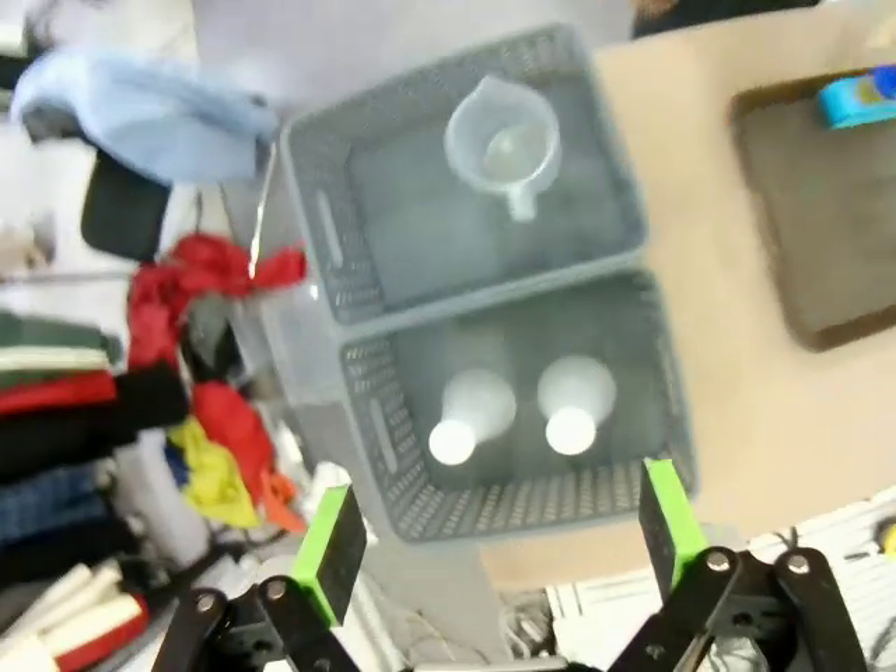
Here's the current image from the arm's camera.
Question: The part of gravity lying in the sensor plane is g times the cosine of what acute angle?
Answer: 72°.

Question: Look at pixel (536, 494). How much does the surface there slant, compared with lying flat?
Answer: 88°.

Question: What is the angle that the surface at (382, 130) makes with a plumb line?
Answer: 6°.

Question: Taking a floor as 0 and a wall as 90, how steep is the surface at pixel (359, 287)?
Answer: 87°.

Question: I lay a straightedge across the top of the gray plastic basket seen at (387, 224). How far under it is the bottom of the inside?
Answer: 12.0 centimeters.

